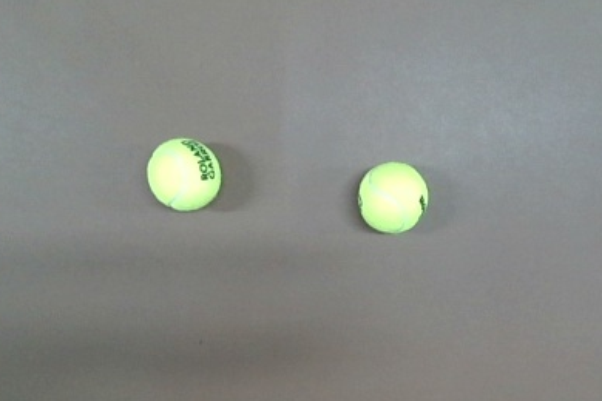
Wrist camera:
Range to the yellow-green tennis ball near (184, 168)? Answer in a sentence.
It's about 54.2 cm away.

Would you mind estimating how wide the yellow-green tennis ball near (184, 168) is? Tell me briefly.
Something like 6.7 cm.

